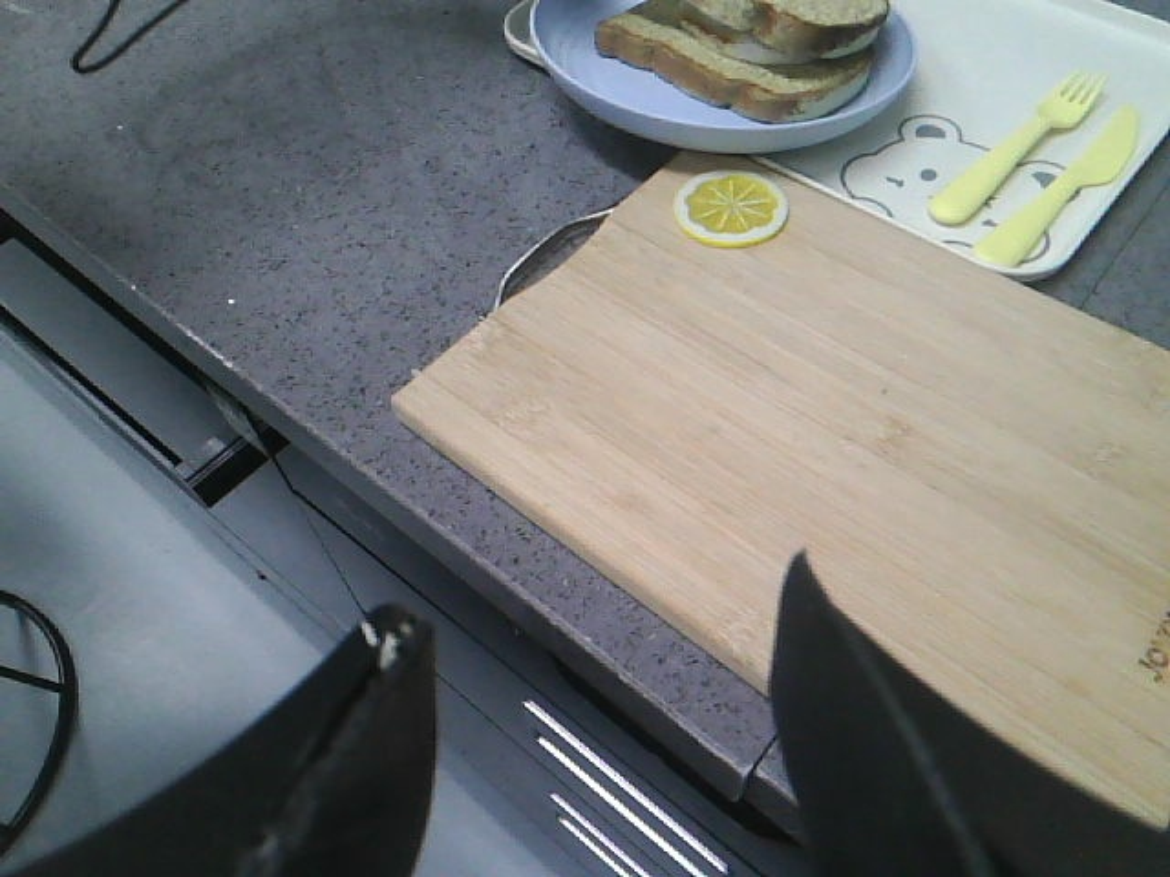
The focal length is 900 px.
- Is the lemon at (728, 209)'s width bigger than 100 millimetres?
A. No
B. Yes
- A. No
- What depth does the camera see the lemon at (728, 209) at?
A. 215 millimetres
B. 467 millimetres
- B. 467 millimetres
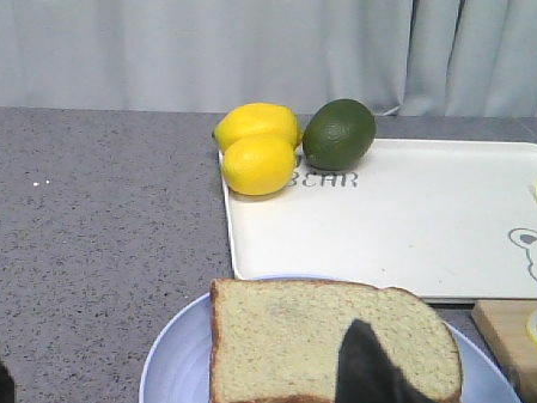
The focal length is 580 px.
- What depth does the camera see the tray at (440, 220) at?
A. 552 millimetres
B. 968 millimetres
- A. 552 millimetres
